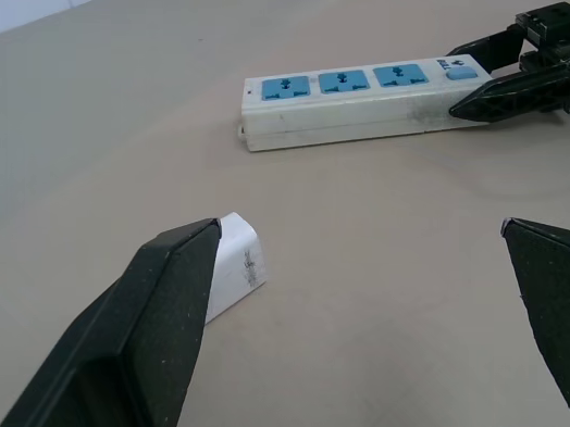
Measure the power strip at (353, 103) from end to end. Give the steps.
Actual size ≈ 15.4 cm
Edge pixels: (242, 116), (474, 90)
Size in the image = sqrt((474 - 242)^2 + (116 - 90)^2) = 233 px
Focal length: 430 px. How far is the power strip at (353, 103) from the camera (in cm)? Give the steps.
Distance = focal length * actual size / size in the image = 430 * 15.4 / 233 = 28.4 cm
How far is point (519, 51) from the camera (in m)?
0.326
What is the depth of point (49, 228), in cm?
24.5
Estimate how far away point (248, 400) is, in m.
0.163
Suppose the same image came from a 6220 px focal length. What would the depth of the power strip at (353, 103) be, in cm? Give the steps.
Distance = focal length * actual size / size in the image = 6220 * 15.4 / 233 = 411.1 cm
